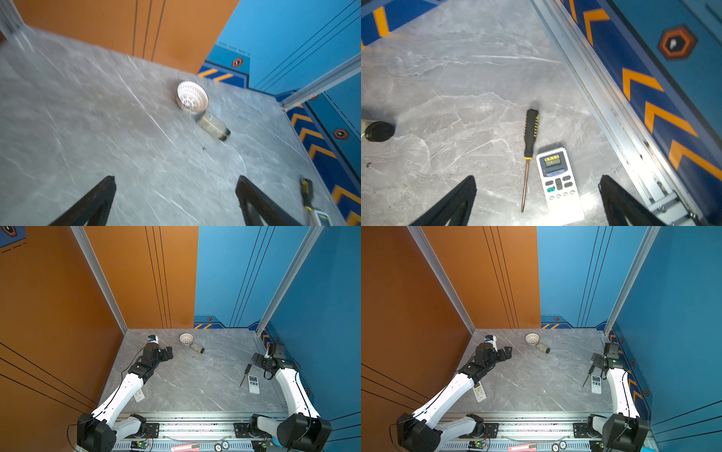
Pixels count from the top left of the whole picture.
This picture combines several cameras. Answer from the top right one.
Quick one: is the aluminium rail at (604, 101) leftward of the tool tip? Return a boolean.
False

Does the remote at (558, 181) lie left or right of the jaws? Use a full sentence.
To center on the remote at (558, 181), the arm must translate right.

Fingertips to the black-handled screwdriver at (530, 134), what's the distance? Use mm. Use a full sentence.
The black-handled screwdriver at (530, 134) lies roughly 158 mm from the fingertips.

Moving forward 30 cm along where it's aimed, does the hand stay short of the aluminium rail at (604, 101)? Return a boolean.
False

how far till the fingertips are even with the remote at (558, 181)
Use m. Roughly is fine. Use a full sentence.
In the pointing direction, the distance still to close between the jaws and the remote at (558, 181) is 0.09 m.

